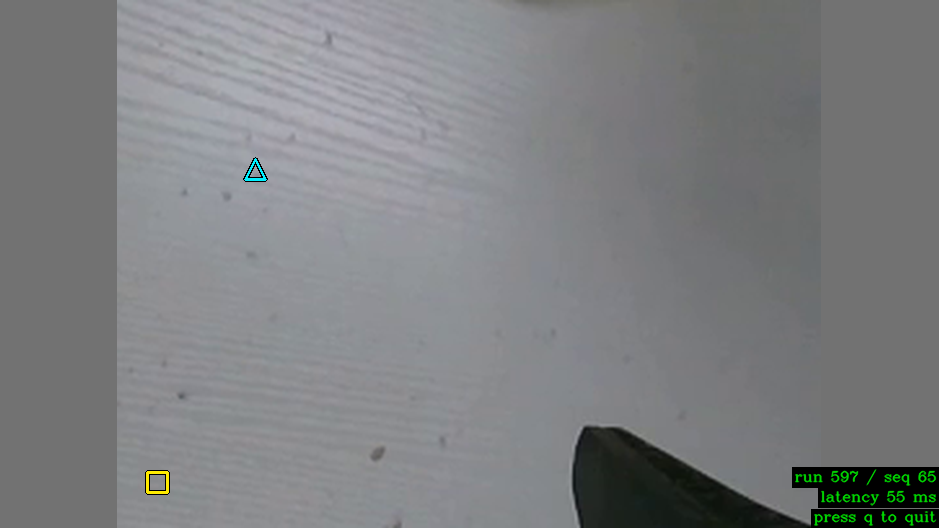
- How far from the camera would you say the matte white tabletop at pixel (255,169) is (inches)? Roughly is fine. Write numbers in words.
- Twelve inches
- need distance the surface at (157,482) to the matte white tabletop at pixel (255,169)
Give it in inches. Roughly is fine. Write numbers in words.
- Four inches
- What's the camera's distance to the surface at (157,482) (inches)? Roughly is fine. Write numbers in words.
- Twelve inches
